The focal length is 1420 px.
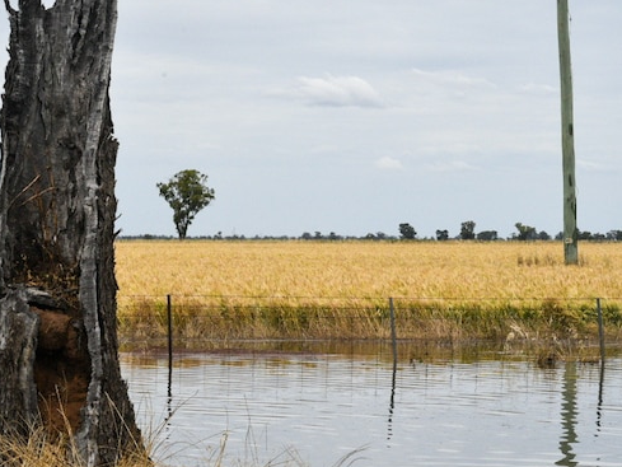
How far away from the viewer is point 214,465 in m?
14.5

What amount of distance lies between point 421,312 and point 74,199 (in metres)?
17.9

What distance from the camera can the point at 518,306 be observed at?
29742mm

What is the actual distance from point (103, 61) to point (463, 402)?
878cm

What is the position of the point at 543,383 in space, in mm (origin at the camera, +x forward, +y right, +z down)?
(22234, 3633, 2341)

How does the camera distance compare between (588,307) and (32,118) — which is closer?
(32,118)

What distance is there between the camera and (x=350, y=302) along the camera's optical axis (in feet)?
99.1

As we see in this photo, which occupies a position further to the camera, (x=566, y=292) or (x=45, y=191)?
(x=566, y=292)

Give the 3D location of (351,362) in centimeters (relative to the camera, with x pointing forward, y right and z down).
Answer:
(2546, 73, 229)

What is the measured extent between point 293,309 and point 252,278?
313 inches

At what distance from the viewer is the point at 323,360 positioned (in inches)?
1015

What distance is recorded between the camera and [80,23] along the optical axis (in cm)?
1295

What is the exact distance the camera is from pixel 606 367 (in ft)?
81.1

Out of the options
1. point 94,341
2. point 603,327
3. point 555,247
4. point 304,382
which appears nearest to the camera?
point 94,341

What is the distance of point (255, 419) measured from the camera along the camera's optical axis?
18.1 metres

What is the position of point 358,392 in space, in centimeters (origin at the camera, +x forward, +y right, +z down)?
(2096, 69, 233)

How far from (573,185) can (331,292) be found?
44.6 ft

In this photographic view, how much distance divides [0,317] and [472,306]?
1834 cm

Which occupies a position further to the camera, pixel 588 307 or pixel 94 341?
pixel 588 307

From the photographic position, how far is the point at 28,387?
494 inches

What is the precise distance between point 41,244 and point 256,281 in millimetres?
23122

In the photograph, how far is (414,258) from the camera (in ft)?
214

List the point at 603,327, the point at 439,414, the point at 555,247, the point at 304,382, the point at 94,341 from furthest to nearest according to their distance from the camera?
the point at 555,247, the point at 603,327, the point at 304,382, the point at 439,414, the point at 94,341
